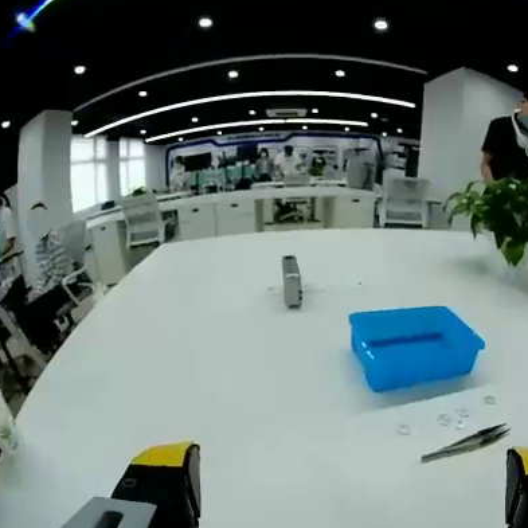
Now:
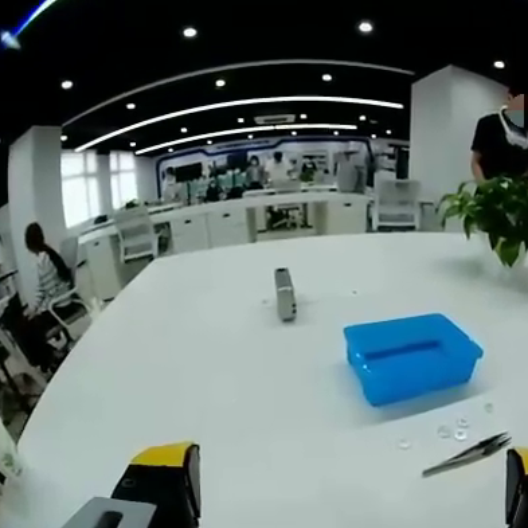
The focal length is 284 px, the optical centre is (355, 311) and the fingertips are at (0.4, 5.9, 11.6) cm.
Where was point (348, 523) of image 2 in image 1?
[346, 508]
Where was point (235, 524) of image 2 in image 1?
[235, 511]
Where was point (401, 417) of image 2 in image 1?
[402, 403]
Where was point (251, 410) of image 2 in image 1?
[253, 395]
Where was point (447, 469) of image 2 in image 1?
[446, 455]
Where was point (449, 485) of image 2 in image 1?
[448, 472]
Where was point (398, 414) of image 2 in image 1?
[399, 401]
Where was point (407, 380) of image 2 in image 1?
[410, 369]
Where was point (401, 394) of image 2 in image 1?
[402, 381]
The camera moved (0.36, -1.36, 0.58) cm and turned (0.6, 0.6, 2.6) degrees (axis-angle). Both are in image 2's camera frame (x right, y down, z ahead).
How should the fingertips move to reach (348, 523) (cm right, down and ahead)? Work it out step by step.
Same point in image 1: (346, 508)
Lens distortion: too large to triangulate
Depth by eye ~ 20.5 cm
Right of the camera ~ -0.6 cm
Down from the camera ~ 19.2 cm
From the fingertips = (right, down, depth) - fingertips = (-0.6, 19.2, 20.5) - (0.4, 5.9, 11.6) = (-1.0, 13.3, 8.9) cm
Between the fingers? no
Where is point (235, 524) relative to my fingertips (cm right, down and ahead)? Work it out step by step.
Same point in image 1: (235, 511)
Lens distortion: too large to triangulate
Depth by eye ~ 19.0 cm
Right of the camera ~ -11.0 cm
Down from the camera ~ 19.7 cm
From the fingertips = (right, down, depth) - fingertips = (-11.0, 19.7, 19.0) - (0.4, 5.9, 11.6) = (-11.4, 13.8, 7.4) cm
Between the fingers? no
